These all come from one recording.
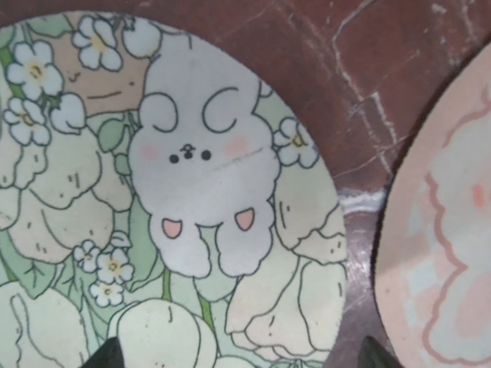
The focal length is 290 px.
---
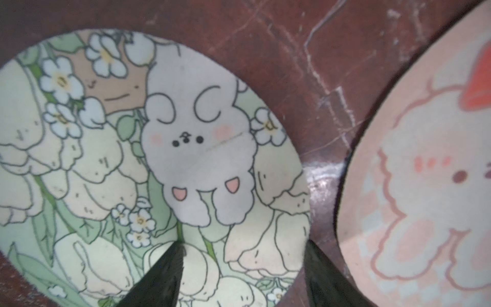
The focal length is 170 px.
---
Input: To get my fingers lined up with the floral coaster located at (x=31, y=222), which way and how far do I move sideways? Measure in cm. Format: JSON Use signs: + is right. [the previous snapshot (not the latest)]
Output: {"right_cm": -8.0}
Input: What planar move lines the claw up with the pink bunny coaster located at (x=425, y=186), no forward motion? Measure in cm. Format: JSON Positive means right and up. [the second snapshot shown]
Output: {"right_cm": 8.4, "up_cm": 3.9}
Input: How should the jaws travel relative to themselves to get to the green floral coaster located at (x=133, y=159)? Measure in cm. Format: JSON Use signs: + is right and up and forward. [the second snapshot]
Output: {"right_cm": -5.2, "up_cm": 4.8, "forward_cm": 0.8}
